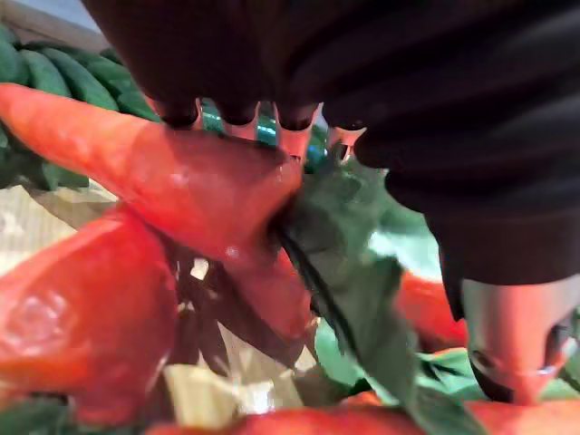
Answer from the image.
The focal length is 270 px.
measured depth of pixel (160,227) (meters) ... 0.084
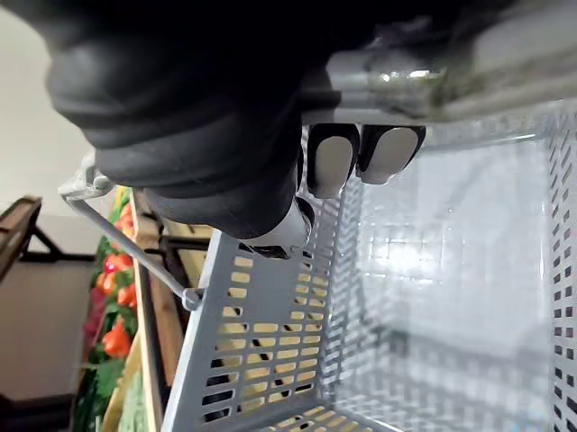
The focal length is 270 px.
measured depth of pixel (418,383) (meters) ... 0.265
